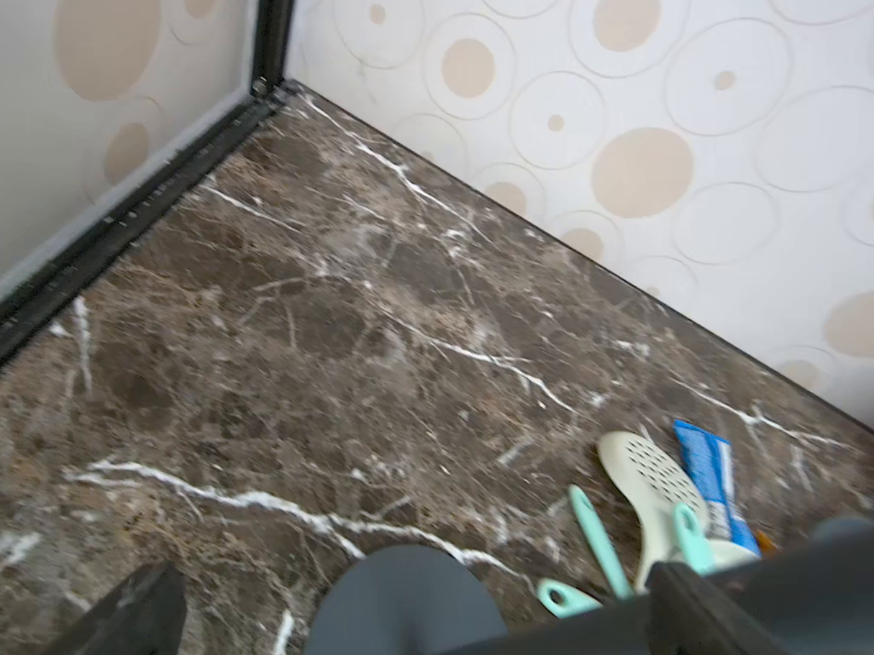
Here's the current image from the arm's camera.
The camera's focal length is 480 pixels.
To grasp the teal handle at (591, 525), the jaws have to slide right.
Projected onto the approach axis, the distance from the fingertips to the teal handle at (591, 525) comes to 8.1 in.
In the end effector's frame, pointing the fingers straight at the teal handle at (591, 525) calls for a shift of 5.6 in to the right and 8.9 in down.
